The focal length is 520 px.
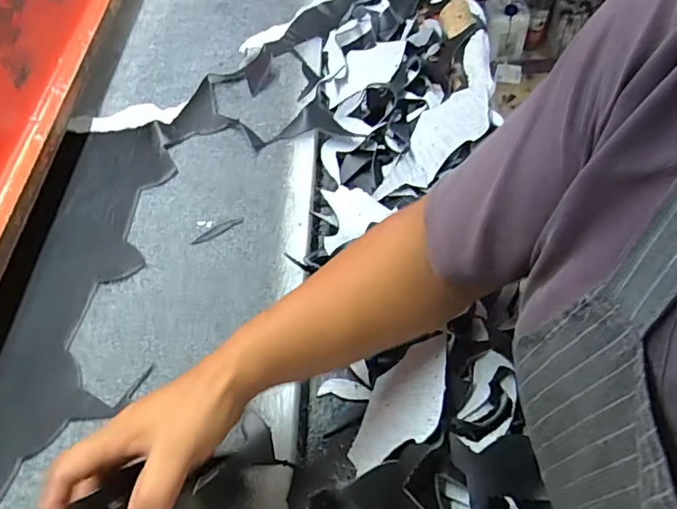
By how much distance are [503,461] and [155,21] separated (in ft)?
2.608

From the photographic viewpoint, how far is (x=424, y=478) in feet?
1.314

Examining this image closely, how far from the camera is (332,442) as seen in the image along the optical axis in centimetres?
47.9

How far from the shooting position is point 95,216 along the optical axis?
0.615 meters

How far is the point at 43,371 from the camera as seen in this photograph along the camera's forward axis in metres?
0.487

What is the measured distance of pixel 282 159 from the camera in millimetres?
639

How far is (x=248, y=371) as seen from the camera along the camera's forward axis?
353 millimetres

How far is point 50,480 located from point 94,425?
5.97 inches

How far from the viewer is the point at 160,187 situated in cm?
62.5

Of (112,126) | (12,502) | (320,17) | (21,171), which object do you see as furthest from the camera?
(320,17)

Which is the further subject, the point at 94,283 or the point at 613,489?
the point at 94,283

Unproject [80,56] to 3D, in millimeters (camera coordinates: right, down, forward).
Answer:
(-330, -253, 665)

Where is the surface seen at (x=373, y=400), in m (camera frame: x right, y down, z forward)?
(0.032, 0.136, 0.485)

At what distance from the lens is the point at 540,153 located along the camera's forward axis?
29.3cm

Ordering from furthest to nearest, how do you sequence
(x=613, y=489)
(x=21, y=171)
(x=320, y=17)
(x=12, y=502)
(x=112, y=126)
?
(x=320, y=17) → (x=112, y=126) → (x=21, y=171) → (x=12, y=502) → (x=613, y=489)

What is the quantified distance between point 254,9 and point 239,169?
1.112 ft

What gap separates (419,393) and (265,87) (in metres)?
0.465

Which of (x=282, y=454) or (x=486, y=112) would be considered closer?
(x=282, y=454)

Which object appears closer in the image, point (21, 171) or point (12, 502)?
point (12, 502)

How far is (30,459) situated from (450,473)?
14.02 inches

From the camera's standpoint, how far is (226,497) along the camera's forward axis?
16.49 inches

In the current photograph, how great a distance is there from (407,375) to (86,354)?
0.308 metres

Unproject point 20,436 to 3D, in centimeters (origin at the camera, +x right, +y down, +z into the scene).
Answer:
(-27.6, 15.8, 45.3)
